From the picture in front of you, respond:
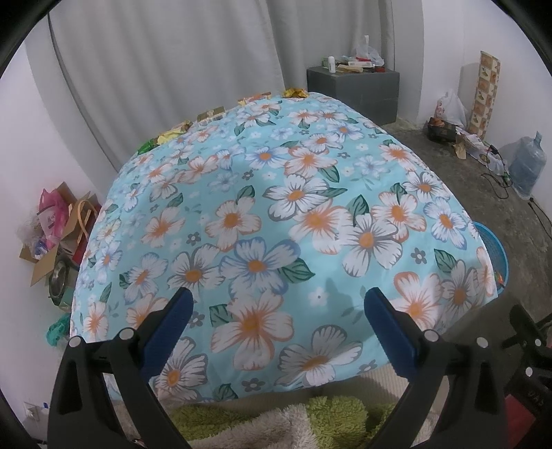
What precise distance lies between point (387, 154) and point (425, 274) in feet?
0.59

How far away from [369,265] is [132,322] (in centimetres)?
23.8

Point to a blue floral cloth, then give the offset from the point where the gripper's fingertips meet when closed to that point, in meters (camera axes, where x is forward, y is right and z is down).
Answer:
(276, 214), offset (0.086, 0.000, -0.051)

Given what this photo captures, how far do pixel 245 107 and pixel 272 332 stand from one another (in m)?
0.45

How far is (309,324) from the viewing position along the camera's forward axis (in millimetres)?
146

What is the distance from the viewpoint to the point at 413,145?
1.00 metres

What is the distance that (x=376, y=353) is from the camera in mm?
127

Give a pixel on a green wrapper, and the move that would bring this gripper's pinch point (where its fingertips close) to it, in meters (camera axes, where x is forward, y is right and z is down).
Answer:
(146, 147), offset (0.317, -0.340, -0.252)

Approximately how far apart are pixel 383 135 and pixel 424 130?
4.297 feet

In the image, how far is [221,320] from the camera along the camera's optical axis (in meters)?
0.16

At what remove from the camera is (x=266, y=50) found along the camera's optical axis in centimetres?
84.3

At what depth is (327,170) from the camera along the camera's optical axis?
0.25 meters

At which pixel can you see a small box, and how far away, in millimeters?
(211, 114), 443 millimeters

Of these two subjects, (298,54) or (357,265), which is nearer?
(357,265)

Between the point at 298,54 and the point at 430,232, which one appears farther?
the point at 298,54

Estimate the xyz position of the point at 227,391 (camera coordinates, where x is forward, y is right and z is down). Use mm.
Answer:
(127, -38, 125)

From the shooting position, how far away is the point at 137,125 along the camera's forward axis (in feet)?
2.98

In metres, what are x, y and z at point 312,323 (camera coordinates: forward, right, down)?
(0.146, 0.027, 0.070)

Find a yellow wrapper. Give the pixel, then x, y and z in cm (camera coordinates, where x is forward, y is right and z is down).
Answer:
[170,134], at (43.3, -25.8, -23.5)

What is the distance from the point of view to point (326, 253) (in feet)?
0.59

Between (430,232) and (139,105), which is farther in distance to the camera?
(139,105)
